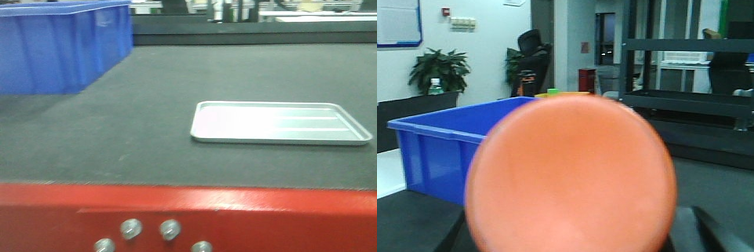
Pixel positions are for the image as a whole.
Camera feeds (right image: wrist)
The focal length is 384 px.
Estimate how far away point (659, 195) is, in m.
0.084
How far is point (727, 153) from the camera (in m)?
1.120
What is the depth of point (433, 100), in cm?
150.5
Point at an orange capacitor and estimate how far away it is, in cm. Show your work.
Location: (570, 200)
Edges: (481, 144), (661, 247)
Size in the image = √((661 - 481)² + (247 - 144)²) = 207 px
Real size ≈ 4.8 cm
Depth = focal length × real size / size in the image = 384 × 4.8 / 207 = 8.9 cm
